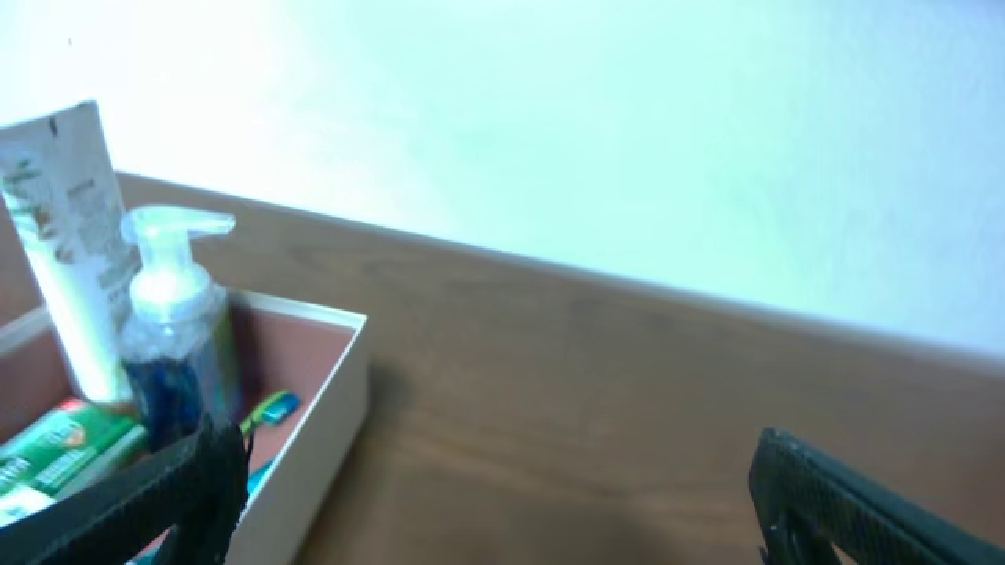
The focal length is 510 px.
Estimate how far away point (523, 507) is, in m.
0.341
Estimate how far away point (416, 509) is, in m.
0.329
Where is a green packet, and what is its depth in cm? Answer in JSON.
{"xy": [82, 440], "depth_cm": 30.4}
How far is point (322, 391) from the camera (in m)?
0.283
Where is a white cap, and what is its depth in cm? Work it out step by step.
Location: (173, 283)
Edges: (163, 321), (180, 208)
Size in pixels = √((180 - 163)² + (321 - 208)²) = 114 px
Physical size ≈ 6.5 cm
Distance from the camera = focal length · physical size / size in pixels = 510 · 6.5 / 114 = 29.1 cm
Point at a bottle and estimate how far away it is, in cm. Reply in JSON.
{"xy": [176, 338], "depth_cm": 29.0}
